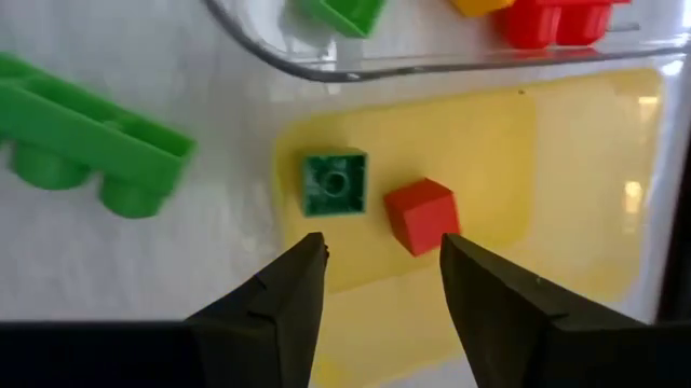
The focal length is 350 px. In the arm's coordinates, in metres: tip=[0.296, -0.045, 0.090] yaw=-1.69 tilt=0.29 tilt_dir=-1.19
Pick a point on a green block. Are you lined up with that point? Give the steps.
Green block: pixel (333, 183)
Where the gripper would land: (324, 194)
Gap right in the image ≈ 0.004 m
Gap up in the image ≈ 0.006 m
Image right, in the arm's axes = (cos(yaw), sin(yaw)) = (cos(-1.69), sin(-1.69)) = (-0.119, -0.993)
Image up, in the arm's axes = (-sin(yaw), cos(yaw)) = (0.993, -0.119)
Move = gap right · image right + gap up · image up = 0.004 · (-0.119, -0.993) + 0.006 · (0.993, -0.119) = (0.005, -0.005) m
Target = tip + move = (0.296, -0.045) + (0.005, -0.005) = (0.301, -0.050) m
Length of the move = √(0.005² + (-0.005)²) = 0.007 m
Lined up (within 0.02 m)? 0.007 < 0.02, so yes
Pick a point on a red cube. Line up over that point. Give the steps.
Red cube: pixel (421, 213)
Where the gripper would land: (324, 194)
Gap right in the image ≈ 0.053 m
Gap up in the image ≈ -0.011 m
Image right, in the arm's axes = (cos(yaw), sin(yaw)) = (cos(-1.69), sin(-1.69)) = (-0.119, -0.993)
Image up, in the arm's axes = (-sin(yaw), cos(yaw)) = (0.993, -0.119)
Move = gap right · image right + gap up · image up = 0.053 · (-0.119, -0.993) + (-0.011) · (0.993, -0.119) = (-0.017, -0.051) m
Target = tip + move = (0.296, -0.045) + (-0.017, -0.051) = (0.279, -0.096) m
Length of the move = √((-0.017)² + (-0.051)²) = 0.054 m
Already lined up (within 0.02 m)? 0.054 ≥ 0.02, so no
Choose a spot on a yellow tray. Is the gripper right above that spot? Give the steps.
Yellow tray: pixel (486, 141)
Where the gripper would land: (324, 194)
Gap right in the image ≈ 0.111 m
Gap up in the image ≈ 0.026 m
Image right, in the arm's axes = (cos(yaw), sin(yaw)) = (cos(-1.69), sin(-1.69)) = (-0.119, -0.993)
Image up, in the arm's axes = (-sin(yaw), cos(yaw)) = (0.993, -0.119)
Move = gap right · image right + gap up · image up = 0.111 · (-0.119, -0.993) + 0.026 · (0.993, -0.119) = (0.013, -0.113) m
Target = tip + move = (0.296, -0.045) + (0.013, -0.113) = (0.309, -0.158) m
Length of the move = √(0.013² + (-0.113)²) = 0.114 m
Lined up (within 0.02 m)? 0.114 ≥ 0.02, so no
